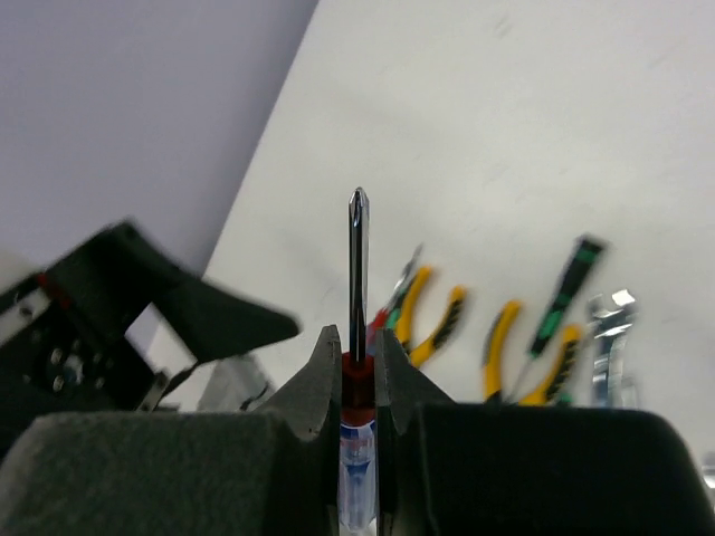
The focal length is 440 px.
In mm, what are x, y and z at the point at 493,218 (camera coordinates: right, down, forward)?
(112, -45, 376)

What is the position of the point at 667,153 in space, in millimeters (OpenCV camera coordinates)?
(208, -80, 296)

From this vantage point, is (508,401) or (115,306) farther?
(508,401)

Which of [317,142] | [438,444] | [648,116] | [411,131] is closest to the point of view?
[438,444]

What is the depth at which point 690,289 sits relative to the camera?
0.909ft

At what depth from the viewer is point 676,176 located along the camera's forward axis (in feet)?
0.954

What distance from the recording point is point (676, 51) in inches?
11.88

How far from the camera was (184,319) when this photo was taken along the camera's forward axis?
0.855ft

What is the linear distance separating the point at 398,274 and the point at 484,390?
13.8 cm

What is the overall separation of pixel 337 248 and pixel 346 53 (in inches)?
9.64

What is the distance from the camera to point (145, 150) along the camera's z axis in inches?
23.74

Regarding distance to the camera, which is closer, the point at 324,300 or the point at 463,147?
the point at 463,147

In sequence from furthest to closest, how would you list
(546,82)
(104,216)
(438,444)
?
1. (104,216)
2. (546,82)
3. (438,444)

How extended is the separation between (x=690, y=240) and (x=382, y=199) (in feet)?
0.883

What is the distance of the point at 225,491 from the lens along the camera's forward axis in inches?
1.19

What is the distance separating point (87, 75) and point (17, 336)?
0.467 metres

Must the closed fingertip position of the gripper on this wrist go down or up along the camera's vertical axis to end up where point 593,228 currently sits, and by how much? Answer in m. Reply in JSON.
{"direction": "up", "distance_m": 0.055}

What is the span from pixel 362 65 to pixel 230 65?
0.211 meters

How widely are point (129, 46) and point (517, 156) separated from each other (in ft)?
1.579

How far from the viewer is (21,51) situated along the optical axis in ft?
1.577

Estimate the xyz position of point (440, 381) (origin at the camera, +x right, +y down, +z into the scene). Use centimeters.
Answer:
(6.9, 9.7, 38.7)

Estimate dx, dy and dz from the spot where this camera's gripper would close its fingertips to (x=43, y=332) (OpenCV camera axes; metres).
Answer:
(-0.142, 0.004, 0.047)

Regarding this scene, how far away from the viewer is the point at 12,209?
0.552m

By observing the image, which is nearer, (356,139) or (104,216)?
(356,139)

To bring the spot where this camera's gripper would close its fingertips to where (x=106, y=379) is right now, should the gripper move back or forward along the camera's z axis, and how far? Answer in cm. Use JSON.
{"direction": "forward", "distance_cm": 7.1}

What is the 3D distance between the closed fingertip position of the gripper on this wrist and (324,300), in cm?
35.5

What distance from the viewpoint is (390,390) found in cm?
9.1
